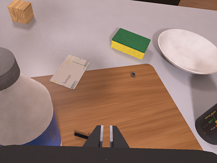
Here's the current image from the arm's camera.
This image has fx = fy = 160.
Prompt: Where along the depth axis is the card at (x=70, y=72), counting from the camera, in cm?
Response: 34.4 centimetres.

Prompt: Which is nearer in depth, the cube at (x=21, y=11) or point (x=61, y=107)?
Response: Point (x=61, y=107).

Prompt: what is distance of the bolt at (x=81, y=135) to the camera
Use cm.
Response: 25.9 centimetres.

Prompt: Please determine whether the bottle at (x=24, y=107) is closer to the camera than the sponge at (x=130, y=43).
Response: Yep.

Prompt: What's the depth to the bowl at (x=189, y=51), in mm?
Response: 447 millimetres.

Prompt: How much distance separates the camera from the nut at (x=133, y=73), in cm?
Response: 36.6 centimetres.

